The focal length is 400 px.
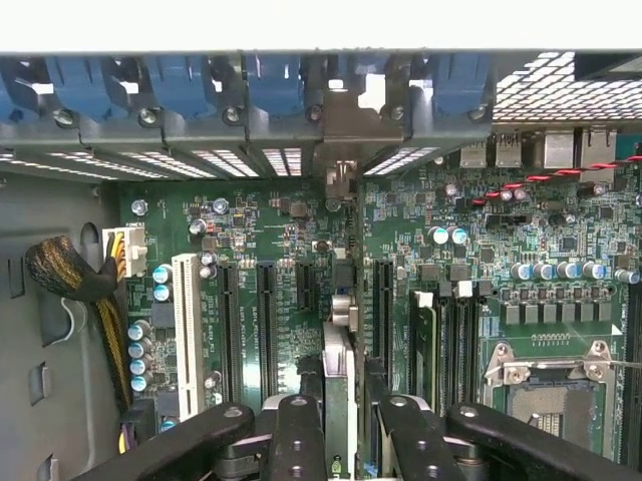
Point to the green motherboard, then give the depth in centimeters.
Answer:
(562, 251), 21.1 centimeters

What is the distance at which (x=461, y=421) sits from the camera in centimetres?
9.5

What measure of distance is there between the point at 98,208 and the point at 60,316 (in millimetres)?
57

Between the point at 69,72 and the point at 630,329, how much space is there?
27.3 centimetres

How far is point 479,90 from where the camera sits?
85 mm

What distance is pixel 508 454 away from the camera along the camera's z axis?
0.09 m

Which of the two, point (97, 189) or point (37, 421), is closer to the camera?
point (37, 421)

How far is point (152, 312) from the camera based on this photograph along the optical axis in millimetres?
200

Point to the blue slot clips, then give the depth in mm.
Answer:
[276,86], 82 mm

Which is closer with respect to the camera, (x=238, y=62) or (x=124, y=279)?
(x=238, y=62)

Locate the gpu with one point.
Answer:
(338,346)

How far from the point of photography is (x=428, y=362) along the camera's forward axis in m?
0.18

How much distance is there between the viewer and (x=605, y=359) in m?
0.22

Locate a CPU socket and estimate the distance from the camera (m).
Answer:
[547, 386], 0.214 m

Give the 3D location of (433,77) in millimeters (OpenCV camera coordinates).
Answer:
(25, -37, 86)

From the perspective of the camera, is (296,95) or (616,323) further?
(616,323)

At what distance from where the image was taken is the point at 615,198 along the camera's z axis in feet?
0.69

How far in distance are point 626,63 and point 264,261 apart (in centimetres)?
16.2

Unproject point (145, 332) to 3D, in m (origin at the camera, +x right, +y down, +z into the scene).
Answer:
(-0.089, 0.044, 0.201)

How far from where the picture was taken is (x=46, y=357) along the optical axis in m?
0.15

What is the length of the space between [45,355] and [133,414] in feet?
0.20
